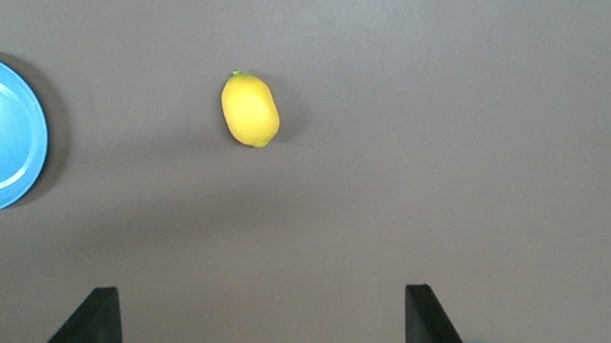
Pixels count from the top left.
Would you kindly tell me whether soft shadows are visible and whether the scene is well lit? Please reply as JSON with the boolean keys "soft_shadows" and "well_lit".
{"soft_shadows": true, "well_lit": true}
Determine the vertical component, in the gripper camera image, of the lemon at column 251, row 110's offset from the gripper's pointing line.
2.1cm up
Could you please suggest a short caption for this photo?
Yellow lemon on a grey surface
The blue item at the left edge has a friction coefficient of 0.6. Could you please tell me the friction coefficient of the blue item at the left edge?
The blue item at the left edge has a friction coefficient of 0.6.
Please report the left/right offset of the lemon at column 251, row 110 from the gripper.
3.6cm to the left
What advance is still needed to bring the fingertips level with the lemon at column 251, row 110?
38.2cm
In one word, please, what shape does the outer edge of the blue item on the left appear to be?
Round
